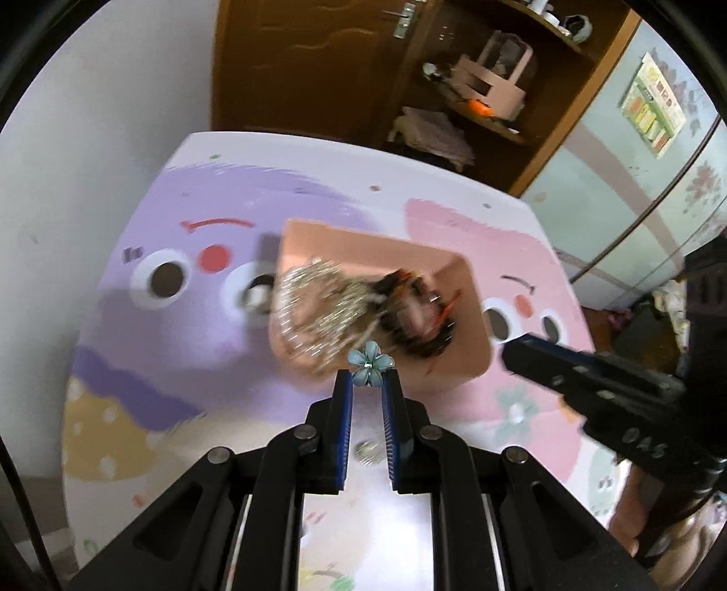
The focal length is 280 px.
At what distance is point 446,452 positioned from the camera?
0.231 ft

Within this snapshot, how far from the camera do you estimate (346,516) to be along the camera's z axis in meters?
0.165

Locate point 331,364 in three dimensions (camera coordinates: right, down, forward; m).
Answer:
(-0.024, 0.044, 0.214)

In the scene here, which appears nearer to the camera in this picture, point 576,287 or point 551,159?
point 551,159

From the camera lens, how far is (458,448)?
0.071 meters

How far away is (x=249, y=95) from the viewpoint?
0.981 metres

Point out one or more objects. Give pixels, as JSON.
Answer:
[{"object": "poster", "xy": [654, 105]}, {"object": "pale blue cabinet", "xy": [636, 182]}, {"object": "brown wooden door", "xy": [296, 59]}]

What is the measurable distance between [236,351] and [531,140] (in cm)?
98.0

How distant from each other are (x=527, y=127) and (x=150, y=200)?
102.4cm

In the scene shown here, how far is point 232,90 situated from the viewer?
93.5 centimetres

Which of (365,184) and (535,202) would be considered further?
(535,202)

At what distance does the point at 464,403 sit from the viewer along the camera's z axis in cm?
23.7

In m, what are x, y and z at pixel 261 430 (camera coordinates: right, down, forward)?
(-0.073, 0.089, 0.181)

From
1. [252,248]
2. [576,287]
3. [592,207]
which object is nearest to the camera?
[252,248]

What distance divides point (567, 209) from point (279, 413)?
3.961 ft

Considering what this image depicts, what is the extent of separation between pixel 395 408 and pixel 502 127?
3.060 ft

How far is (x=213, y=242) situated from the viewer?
24.6cm

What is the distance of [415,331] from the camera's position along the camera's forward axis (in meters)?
0.227
